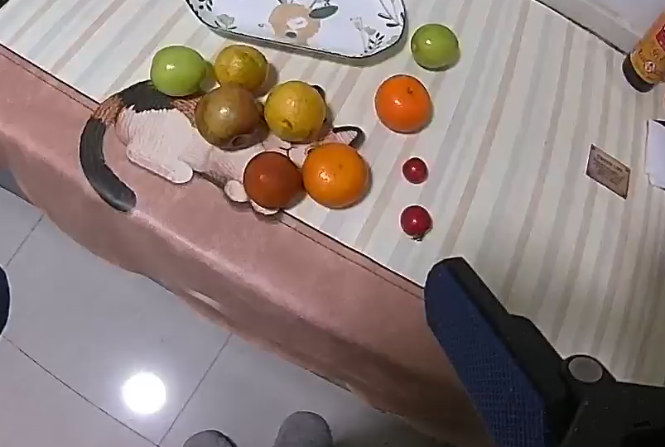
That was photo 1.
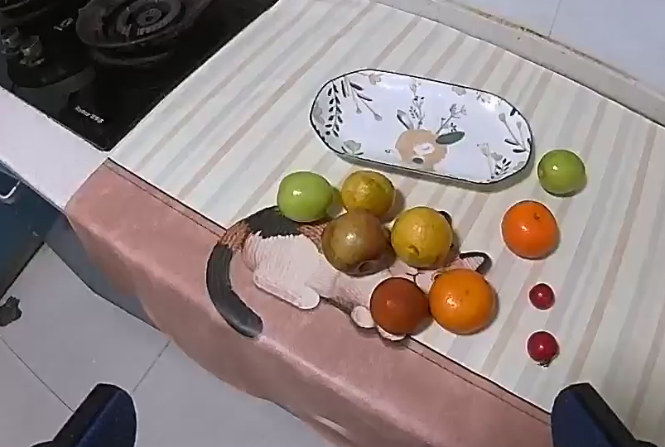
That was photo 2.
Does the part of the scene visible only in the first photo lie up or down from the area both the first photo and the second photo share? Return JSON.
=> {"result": "down"}
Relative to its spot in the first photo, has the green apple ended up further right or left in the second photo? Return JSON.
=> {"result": "right"}
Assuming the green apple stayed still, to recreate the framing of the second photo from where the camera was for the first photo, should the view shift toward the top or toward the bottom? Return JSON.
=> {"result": "toward the top"}
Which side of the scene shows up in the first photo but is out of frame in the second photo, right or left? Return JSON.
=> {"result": "right"}
